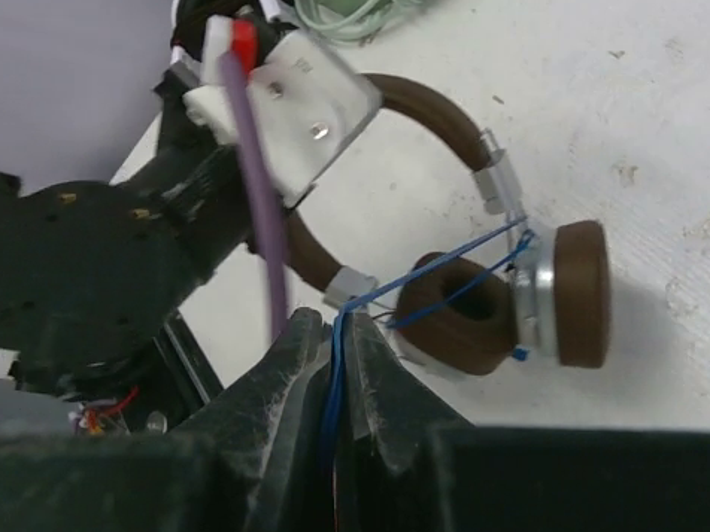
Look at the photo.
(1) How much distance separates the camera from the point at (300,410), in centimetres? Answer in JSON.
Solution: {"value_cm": 8.4}
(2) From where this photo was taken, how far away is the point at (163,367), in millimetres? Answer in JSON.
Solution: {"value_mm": 644}
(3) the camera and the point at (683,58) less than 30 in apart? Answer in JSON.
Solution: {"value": true}
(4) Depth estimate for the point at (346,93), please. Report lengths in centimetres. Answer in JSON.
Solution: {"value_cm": 22.2}
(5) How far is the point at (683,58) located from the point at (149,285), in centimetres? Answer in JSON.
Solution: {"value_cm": 39.2}
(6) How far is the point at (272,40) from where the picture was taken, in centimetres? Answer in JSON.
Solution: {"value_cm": 21.8}
